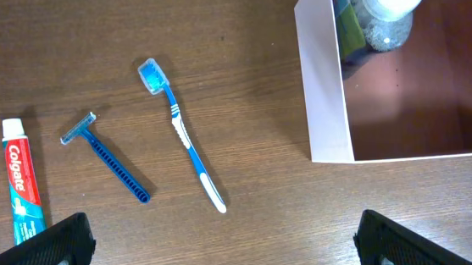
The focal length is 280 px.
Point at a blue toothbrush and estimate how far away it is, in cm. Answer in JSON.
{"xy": [152, 74], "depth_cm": 30.6}
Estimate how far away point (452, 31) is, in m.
0.334
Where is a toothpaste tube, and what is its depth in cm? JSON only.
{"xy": [29, 221], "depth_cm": 28.1}
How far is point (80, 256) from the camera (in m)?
0.088
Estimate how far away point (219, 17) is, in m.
0.333
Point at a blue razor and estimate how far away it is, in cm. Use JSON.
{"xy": [80, 129], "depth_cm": 29.8}
